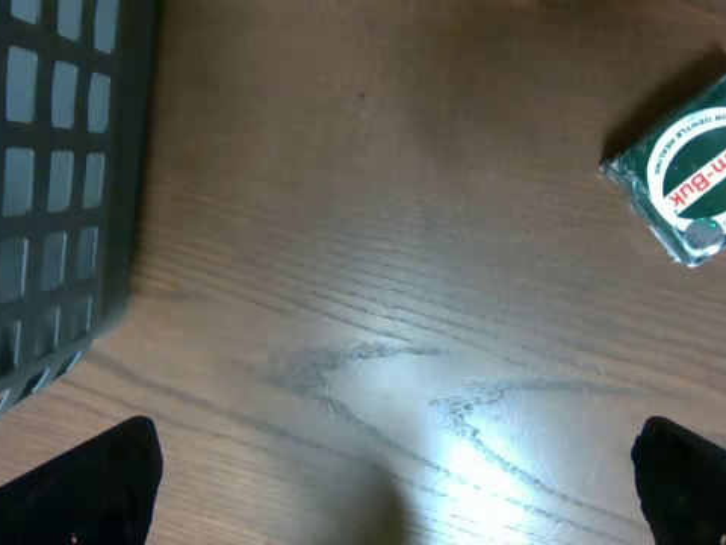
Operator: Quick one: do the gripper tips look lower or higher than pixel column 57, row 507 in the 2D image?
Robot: higher
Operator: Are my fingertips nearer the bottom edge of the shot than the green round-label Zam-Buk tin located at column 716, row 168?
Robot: yes
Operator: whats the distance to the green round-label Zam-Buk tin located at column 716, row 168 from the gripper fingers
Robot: 20.3 cm
